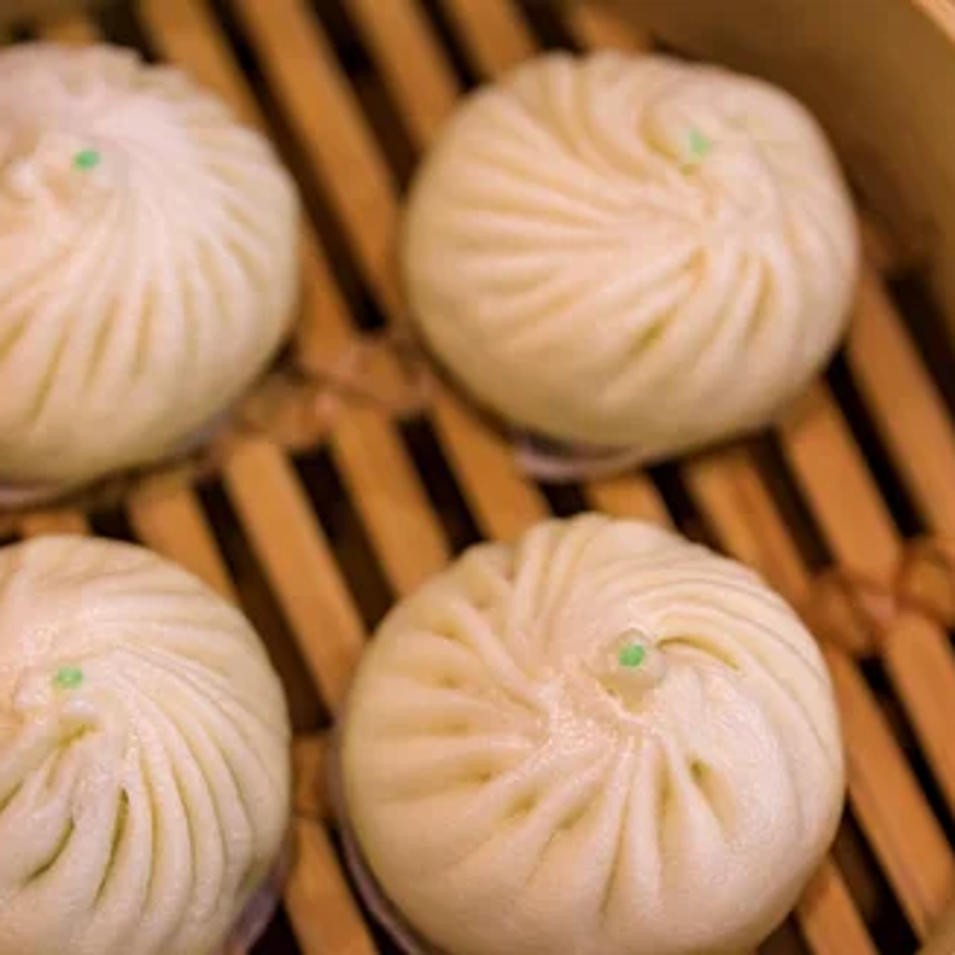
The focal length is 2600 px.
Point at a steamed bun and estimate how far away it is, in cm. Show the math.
Location: (591, 760)
Endpoints: (340, 784), (836, 737)
Apparent size = sqrt((836 - 340)**2 + (784 - 737)**2) = 498 px
Real size ~ 5.9 cm
Distance = focal length * real size / apparent size = 2600 * 5.9 / 498 = 30.8 cm
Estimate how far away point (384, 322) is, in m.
0.362
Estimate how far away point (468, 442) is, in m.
0.352
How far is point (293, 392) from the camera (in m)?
0.353
